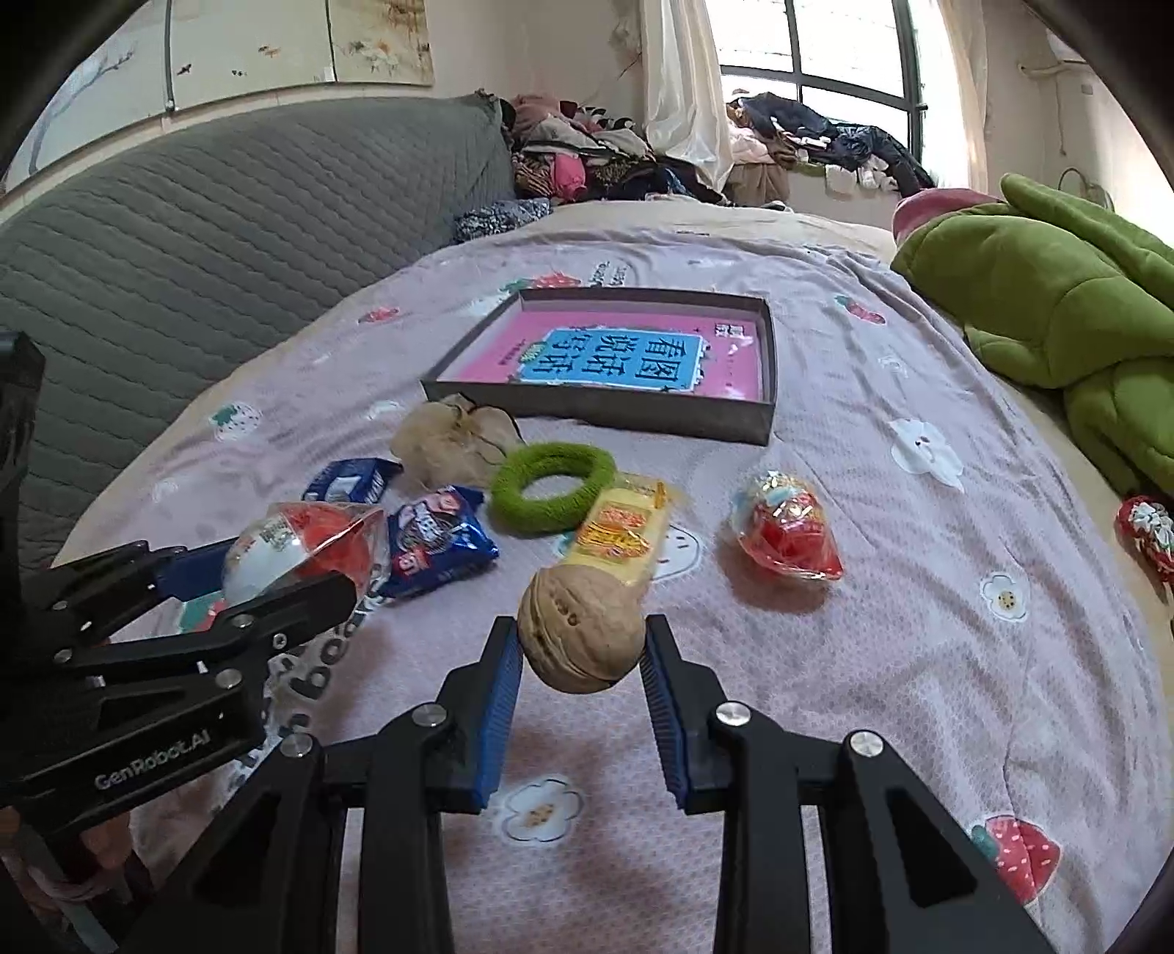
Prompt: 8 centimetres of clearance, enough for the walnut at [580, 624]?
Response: yes

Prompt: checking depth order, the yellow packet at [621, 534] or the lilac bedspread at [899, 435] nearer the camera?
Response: the yellow packet

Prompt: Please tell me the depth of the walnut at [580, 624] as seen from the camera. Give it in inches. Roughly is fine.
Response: 4 inches

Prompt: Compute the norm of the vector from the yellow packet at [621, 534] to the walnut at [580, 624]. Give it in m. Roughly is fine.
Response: 0.12 metres

